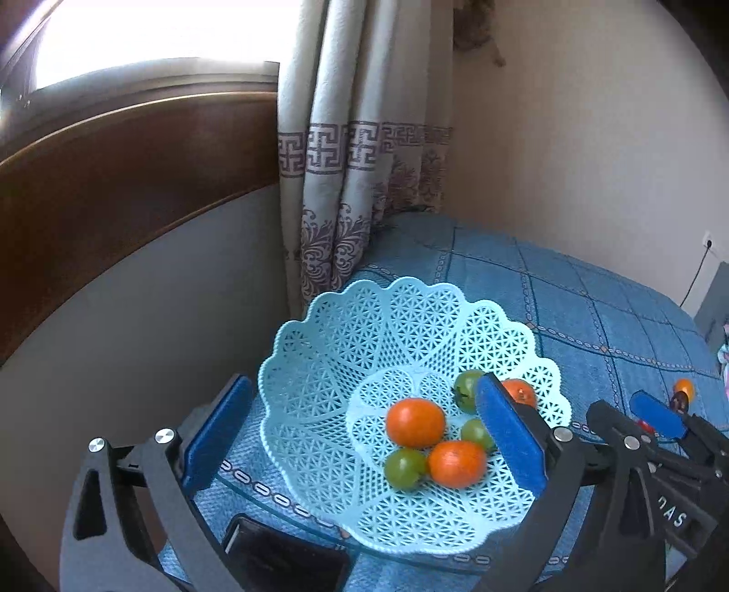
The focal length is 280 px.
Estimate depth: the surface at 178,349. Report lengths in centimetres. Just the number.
23.0

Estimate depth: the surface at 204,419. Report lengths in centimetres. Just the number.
7.3

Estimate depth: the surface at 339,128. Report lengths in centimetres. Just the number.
22.1

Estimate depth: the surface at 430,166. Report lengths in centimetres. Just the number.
68.3

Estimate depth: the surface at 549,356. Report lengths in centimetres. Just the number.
25.4

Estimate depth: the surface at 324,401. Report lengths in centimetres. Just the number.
19.7

